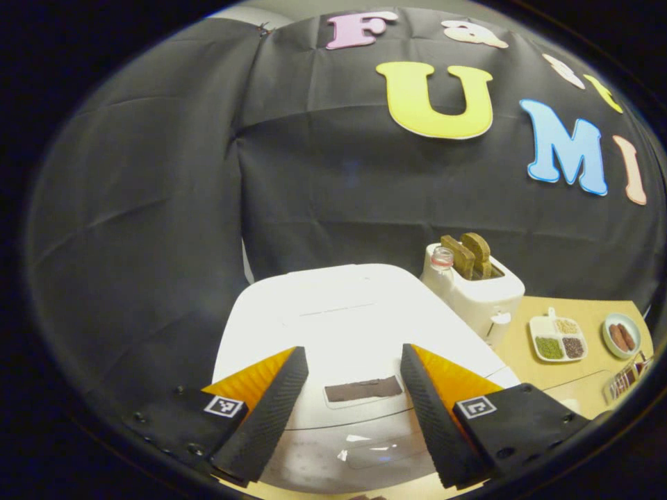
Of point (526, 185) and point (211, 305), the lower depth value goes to point (526, 185).
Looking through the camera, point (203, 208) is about 0.61 metres away.
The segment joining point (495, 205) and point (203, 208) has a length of 0.87 metres.
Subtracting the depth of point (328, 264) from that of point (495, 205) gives -0.27 metres.
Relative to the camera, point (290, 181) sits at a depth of 0.68 metres.
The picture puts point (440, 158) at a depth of 0.50 metres.
